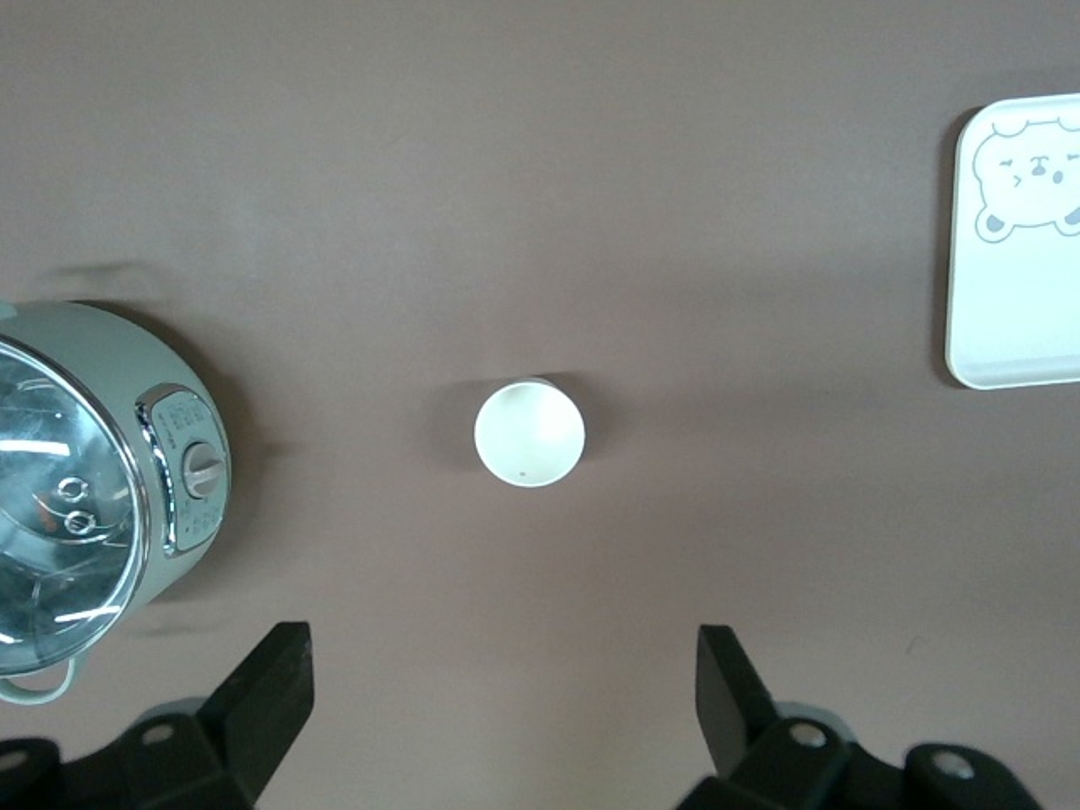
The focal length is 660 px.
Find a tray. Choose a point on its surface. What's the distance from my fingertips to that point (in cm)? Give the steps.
Where the fingertips would meet: at (504, 659), depth ~ 16.4 cm
Tray: at (1013, 346), depth ~ 53.1 cm
Ahead = object depth - fingertip depth = 53.1 - 16.4 = 36.7 cm
Right of the fingertips ~ 39.4 cm
Down from the fingertips ~ -11.6 cm
Straight-line distance = sqrt(ahead**2 + right**2 + down**2) = sqrt(36.7**2 + 39.4**2 + (-11.6)**2) = 55.1 cm
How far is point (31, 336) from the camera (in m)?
0.41
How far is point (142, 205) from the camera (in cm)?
50.2
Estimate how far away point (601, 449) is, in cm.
55.0
